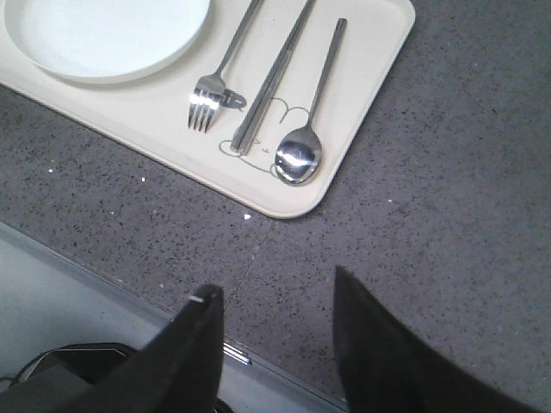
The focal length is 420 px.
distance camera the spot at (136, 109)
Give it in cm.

about 35.9 centimeters

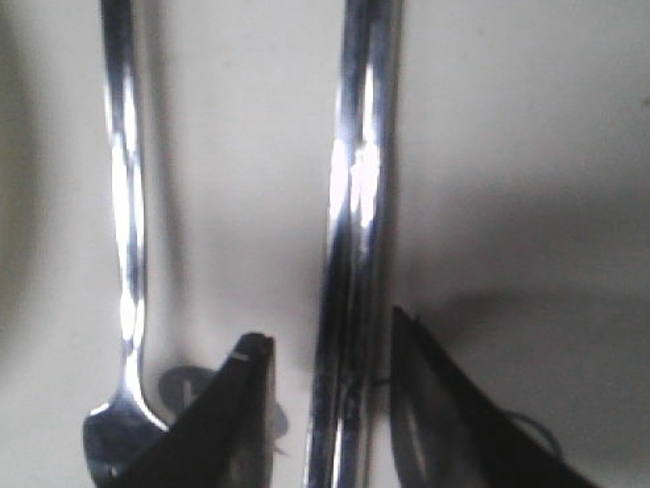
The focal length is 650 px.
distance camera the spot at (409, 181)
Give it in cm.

about 12.3 centimeters

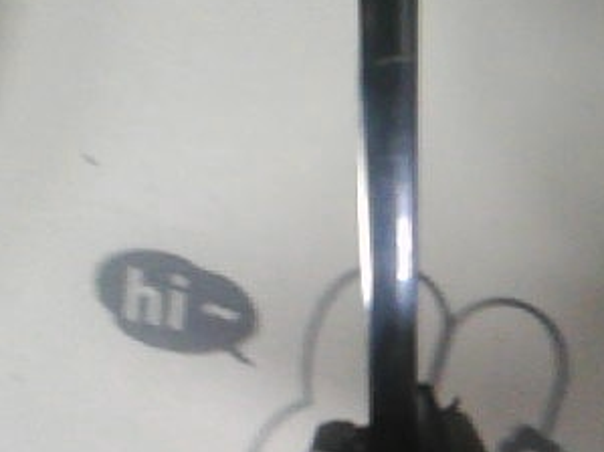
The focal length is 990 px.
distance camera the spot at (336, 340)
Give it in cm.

about 18.7 centimeters

